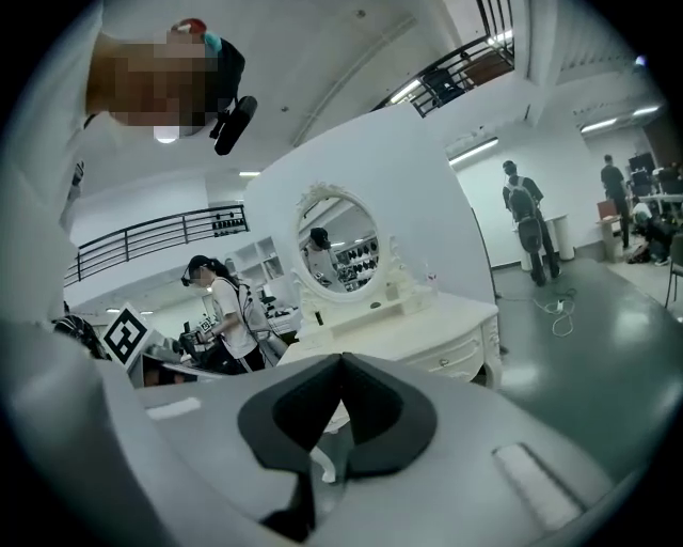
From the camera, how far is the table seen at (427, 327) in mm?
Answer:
approx. 581 millimeters
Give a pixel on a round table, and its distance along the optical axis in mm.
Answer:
can't see any round table
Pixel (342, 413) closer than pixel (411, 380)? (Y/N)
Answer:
N
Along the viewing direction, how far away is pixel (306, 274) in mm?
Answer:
approx. 873 millimeters
